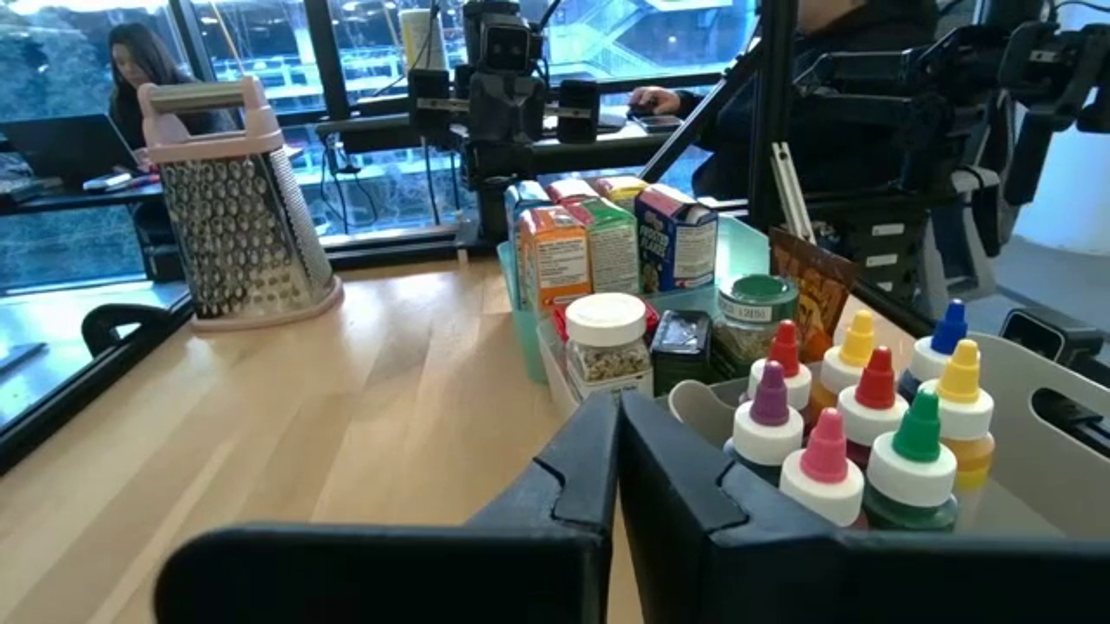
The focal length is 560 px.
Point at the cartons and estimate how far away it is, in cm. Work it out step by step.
Location: (599, 252)
Opposite edges: (590, 253), (636, 237)
Apparent span = √((636 - 590)² + (253 - 237)²) = 49 px
Physical span ≈ 3.8 cm
Distance from the camera = focal length · physical span / apparent span = 560 · 3.8 / 49 = 43.4 cm
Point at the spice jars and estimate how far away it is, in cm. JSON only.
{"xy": [607, 342], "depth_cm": 31.1}
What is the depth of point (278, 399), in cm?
46.6
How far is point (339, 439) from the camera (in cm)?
40.9
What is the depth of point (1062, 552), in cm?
3.5
